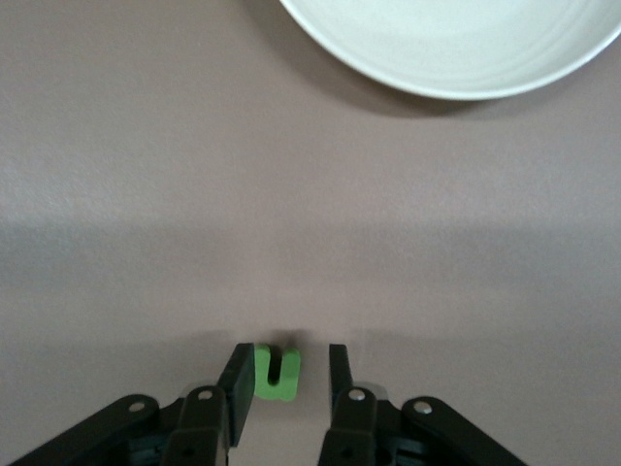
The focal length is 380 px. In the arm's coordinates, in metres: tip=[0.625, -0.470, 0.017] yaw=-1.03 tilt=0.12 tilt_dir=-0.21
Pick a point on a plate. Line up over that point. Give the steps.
Plate: at (444, 49)
Where the gripper would land: (289, 372)
Offset right in the image ≈ 0.080 m
Offset up in the image ≈ 0.155 m
Image right, in the arm's axes = (cos(yaw), sin(yaw)) = (cos(-1.03), sin(-1.03)) = (0.515, -0.857)
Image up, in the arm's axes = (-sin(yaw), cos(yaw)) = (0.857, 0.515)
Move = offset right · image right + offset up · image up = 0.080 · (0.515, -0.857) + 0.155 · (0.857, 0.515) = (0.174, 0.011) m
New position = tip + move = (0.625, -0.470) + (0.174, 0.011) = (0.799, -0.459) m
Length of the move = √(0.174² + 0.011²) = 0.174 m
Lined up to begin with (within 0.02 m)? 0.174 ≥ 0.02, so no
